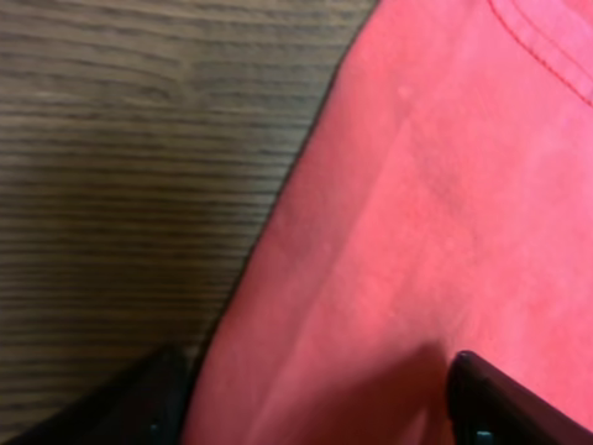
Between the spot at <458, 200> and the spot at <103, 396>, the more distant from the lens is the spot at <458, 200>.
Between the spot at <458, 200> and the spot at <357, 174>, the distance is 0.029 meters.
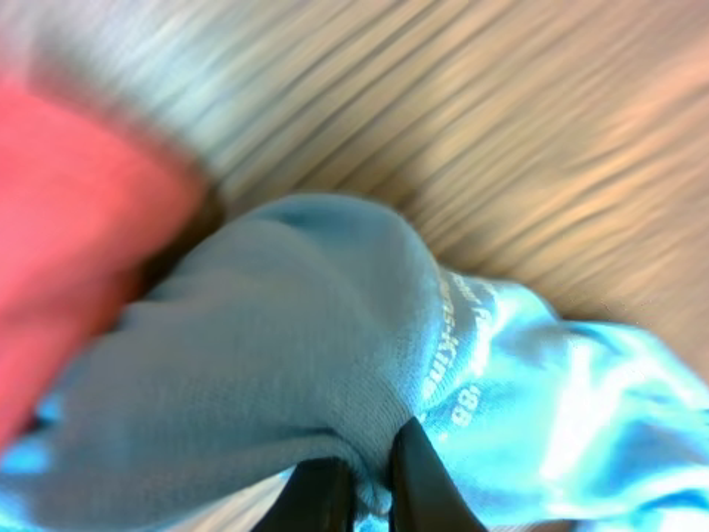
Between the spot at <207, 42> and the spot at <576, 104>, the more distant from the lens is the spot at <576, 104>.
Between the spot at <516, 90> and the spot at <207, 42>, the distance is 0.115 meters.
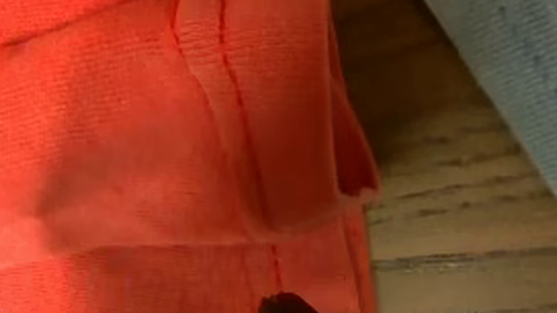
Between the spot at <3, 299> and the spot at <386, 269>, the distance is 0.073 meters.
